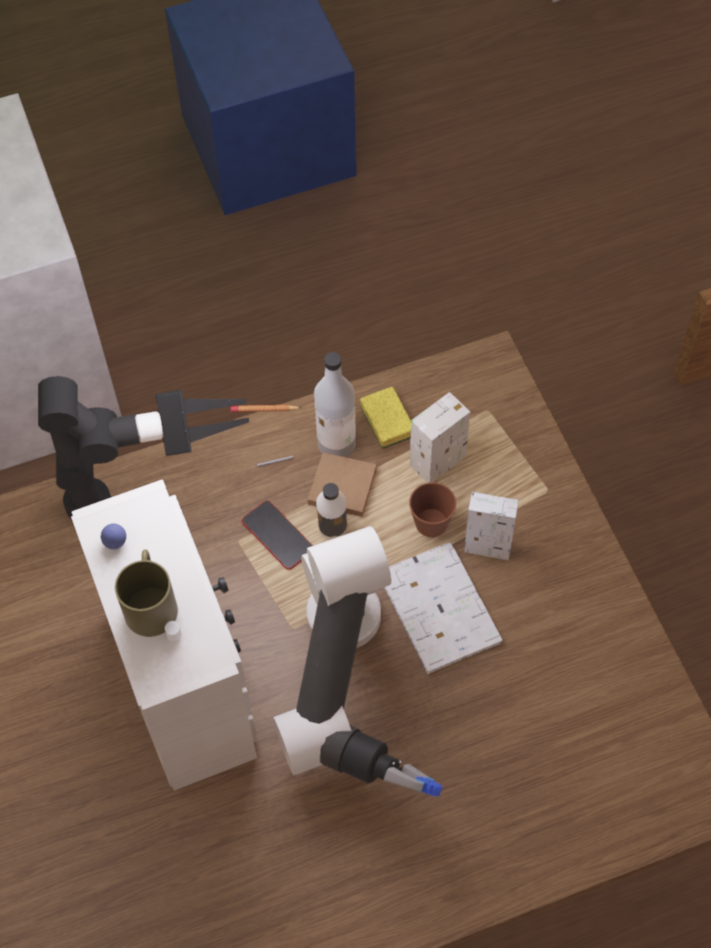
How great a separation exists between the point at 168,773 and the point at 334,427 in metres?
0.730

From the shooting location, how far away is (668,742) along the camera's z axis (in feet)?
8.764

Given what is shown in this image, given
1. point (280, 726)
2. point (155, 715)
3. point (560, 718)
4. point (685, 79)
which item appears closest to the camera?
point (155, 715)

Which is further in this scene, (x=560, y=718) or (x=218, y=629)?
(x=560, y=718)

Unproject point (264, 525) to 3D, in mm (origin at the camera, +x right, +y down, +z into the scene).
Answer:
(-176, 99, 2888)

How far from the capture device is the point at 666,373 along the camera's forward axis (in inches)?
161.58

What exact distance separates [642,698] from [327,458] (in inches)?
29.95

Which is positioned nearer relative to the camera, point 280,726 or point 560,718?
point 280,726

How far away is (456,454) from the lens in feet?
9.584

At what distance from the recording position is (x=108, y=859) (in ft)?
8.468

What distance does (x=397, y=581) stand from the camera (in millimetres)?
2820

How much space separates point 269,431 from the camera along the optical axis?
118.20 inches

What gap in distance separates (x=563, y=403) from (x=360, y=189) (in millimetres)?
935

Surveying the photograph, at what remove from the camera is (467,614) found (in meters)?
2.785

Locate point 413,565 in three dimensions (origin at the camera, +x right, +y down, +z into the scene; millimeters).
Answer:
(110, 173, 2836)

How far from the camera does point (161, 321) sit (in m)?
4.213

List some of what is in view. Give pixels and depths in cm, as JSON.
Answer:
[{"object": "ball", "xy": [113, 536], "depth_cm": 239.3}, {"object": "book", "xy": [441, 608], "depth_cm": 279.1}]

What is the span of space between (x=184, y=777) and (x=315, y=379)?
171.2cm
